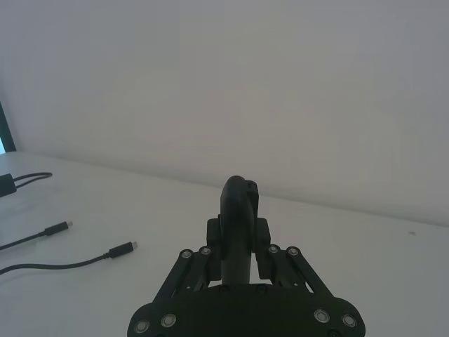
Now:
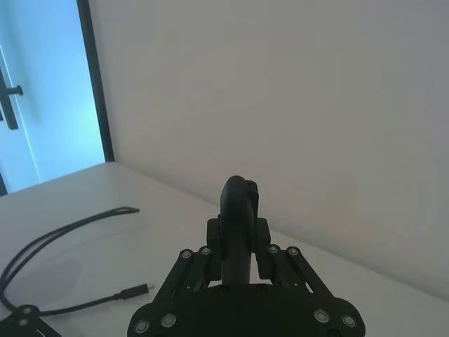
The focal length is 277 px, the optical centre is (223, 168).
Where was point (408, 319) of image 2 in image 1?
hidden
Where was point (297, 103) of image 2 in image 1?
[170, 82]
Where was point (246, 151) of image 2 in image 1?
[139, 123]
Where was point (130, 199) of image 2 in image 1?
[40, 175]
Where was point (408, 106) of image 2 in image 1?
[234, 80]
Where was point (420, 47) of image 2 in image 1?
[234, 43]
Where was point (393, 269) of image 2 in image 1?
hidden
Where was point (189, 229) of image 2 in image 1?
[98, 188]
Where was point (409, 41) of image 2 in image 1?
[228, 39]
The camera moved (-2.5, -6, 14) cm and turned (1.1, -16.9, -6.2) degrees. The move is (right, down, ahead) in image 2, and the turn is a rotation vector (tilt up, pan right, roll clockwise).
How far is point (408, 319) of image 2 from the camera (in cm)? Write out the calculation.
Match in image 1: hidden, so can't triangulate
Depth by eye ≈ 26.5 cm
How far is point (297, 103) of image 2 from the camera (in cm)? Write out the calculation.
Match in image 1: (170, 82)
Lens distortion: small
Corrected for the turn = (170, 82) rotated by (-1.1, 16.9, 6.2) degrees = (262, 88)
Shift in x = 262 − 297 = -35 px
Pixels from centre = 262 − 223 = 39 px
Depth = (focal length × move right − pixels from centre × move ahead) ÷ shift = (277 × (-2.5) − 39 × 14) ÷ (-35) = (-692.5 − 546) ÷ (-35) = -1238.5 ÷ (-35) = 35.4 cm
